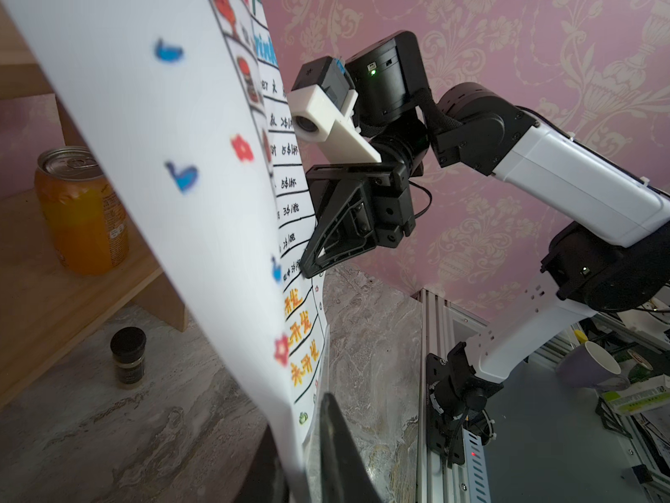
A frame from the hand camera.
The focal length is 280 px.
Pixel <393, 61> has a depth from the camera of 25.4 centimeters.
Pixel <439, 29> lies at roughly 56.2 centimeters from the camera.
Measured from the camera, the closer of pixel <152, 364> and pixel <304, 133> is pixel <304, 133>.
Pixel <204, 451> appears at a camera distance of 39.7 centimeters.
